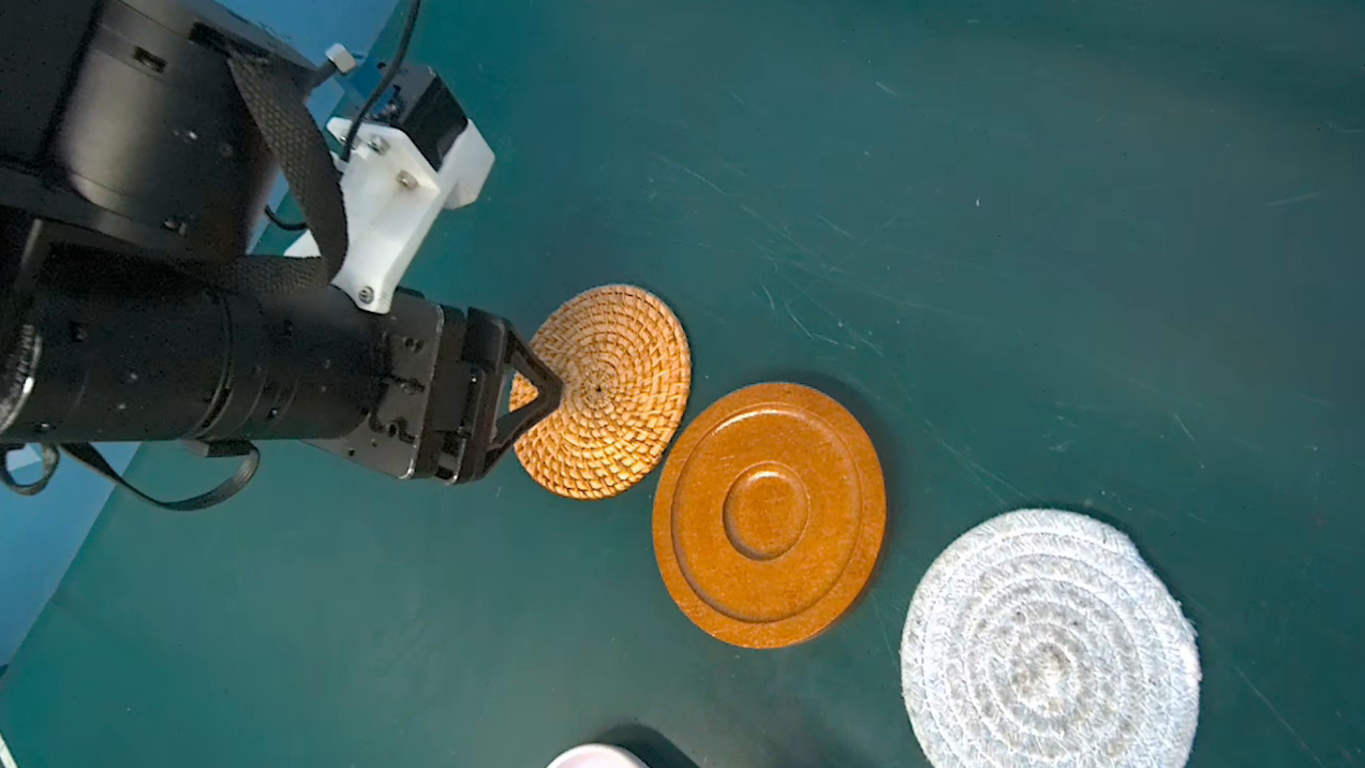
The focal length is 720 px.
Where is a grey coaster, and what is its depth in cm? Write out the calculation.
Location: (1047, 645)
Endpoints: (931, 764), (1165, 590)
Size in the image = √((1165 − 931)² + (764 − 590)²) = 292 px
True size ≈ 10.4 cm
Depth = focal length × true size ÷ size in the image = 720 × 10.4 ÷ 292 = 25.6 cm
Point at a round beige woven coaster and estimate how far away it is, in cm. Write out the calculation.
Location: (610, 341)
Endpoints: (590, 499), (622, 284)
Size in the image = √((622 − 590)² + (499 − 284)²) = 217 px
True size ≈ 10.7 cm
Depth = focal length × true size ÷ size in the image = 720 × 10.7 ÷ 217 = 35.5 cm
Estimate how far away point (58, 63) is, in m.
0.17
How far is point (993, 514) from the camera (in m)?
0.29
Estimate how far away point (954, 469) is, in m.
0.30
